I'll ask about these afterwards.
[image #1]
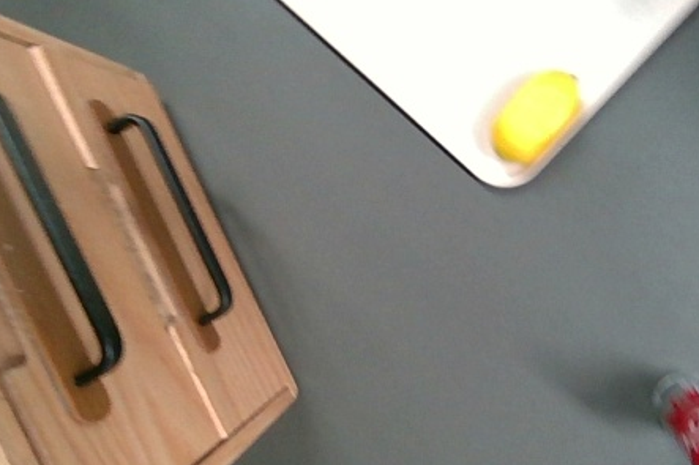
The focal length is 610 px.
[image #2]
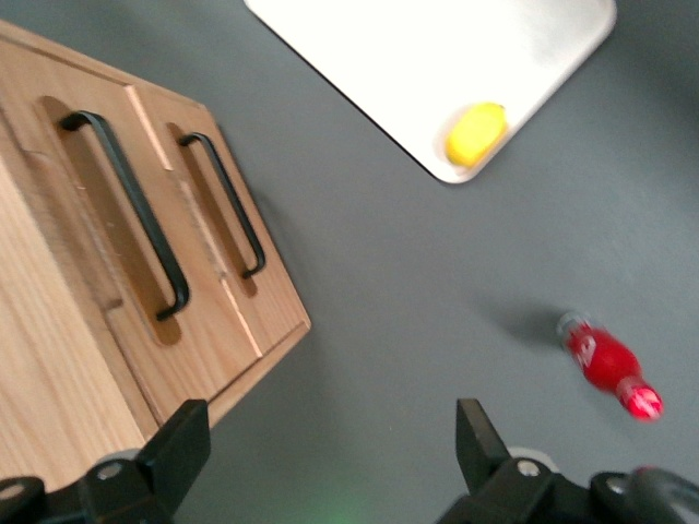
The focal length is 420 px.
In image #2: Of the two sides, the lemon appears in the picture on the right.
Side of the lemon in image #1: right.
